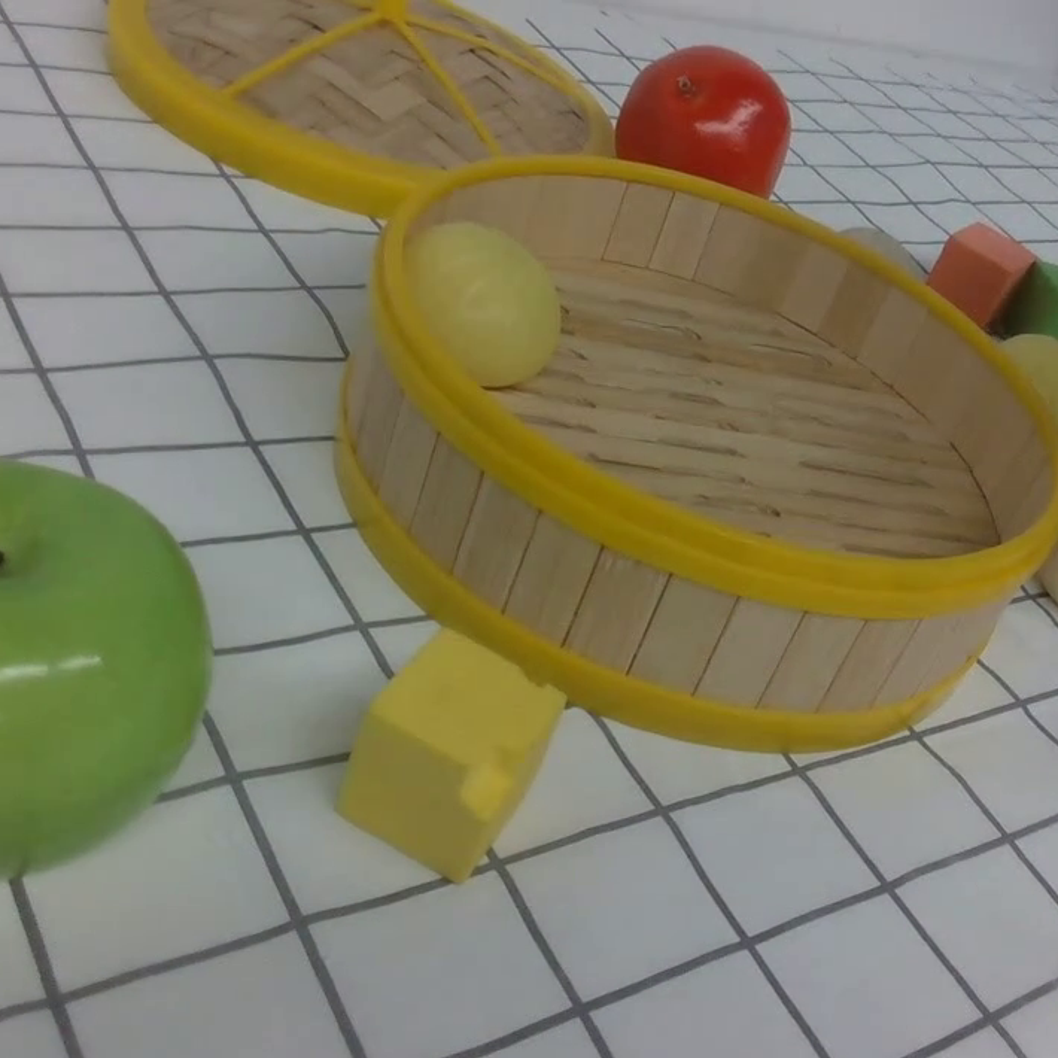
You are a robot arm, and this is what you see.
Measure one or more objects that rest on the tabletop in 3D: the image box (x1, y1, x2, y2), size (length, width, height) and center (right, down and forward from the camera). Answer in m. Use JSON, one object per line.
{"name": "yellow block", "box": [337, 629, 565, 882], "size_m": [0.036, 0.033, 0.033], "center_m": [-0.017, 0.053, 0.302]}

